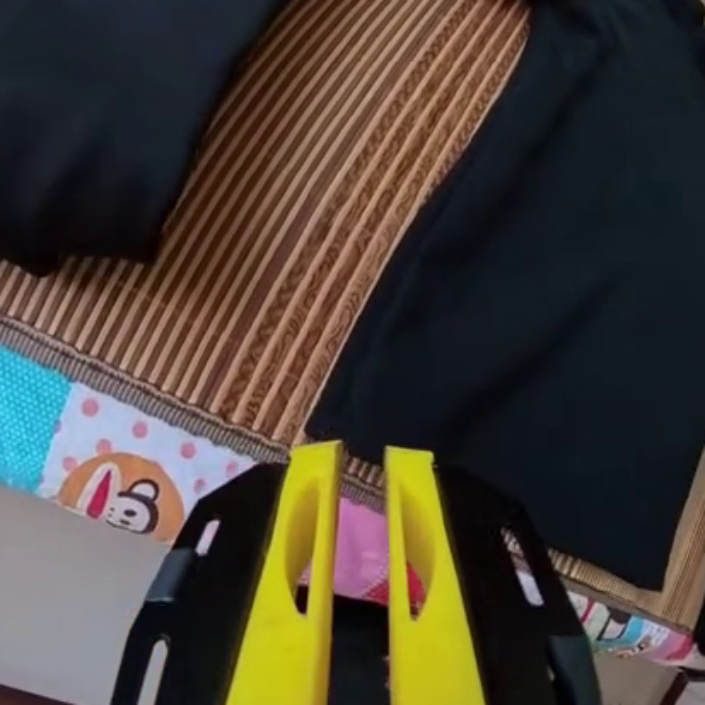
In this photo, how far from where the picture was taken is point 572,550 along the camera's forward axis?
1.169 feet

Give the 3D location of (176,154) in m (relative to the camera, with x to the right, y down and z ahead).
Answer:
(-0.059, -0.069, 0.155)

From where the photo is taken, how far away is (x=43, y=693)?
626 mm

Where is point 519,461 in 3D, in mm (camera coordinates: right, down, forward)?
(120, 75, 325)

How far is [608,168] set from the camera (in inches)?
13.92

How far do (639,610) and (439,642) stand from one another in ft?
1.781

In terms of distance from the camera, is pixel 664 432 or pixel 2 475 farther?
pixel 664 432

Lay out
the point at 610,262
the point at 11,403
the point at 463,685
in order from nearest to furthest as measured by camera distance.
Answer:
the point at 463,685
the point at 11,403
the point at 610,262

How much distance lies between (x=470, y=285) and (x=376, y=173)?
90 mm

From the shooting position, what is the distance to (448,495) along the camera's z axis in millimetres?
100

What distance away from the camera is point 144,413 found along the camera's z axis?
0.218 metres

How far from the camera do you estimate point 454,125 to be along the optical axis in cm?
29.9

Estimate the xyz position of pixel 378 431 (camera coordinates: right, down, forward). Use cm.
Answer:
(1.5, 4.5, 27.4)

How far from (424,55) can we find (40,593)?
2.911 feet

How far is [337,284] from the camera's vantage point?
263 millimetres

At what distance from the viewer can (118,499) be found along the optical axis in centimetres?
21.7

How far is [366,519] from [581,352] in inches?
8.28

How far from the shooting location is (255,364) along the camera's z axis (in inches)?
9.57

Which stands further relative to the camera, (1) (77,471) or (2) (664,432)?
(2) (664,432)

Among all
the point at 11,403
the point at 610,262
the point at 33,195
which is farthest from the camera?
the point at 610,262

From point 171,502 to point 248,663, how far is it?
183 mm

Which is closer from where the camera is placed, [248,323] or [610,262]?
[248,323]

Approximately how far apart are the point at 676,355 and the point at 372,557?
350 mm
